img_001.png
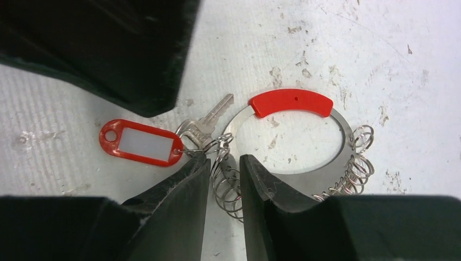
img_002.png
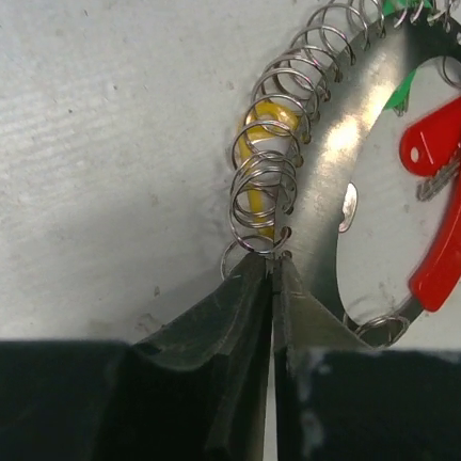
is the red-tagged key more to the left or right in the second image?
right
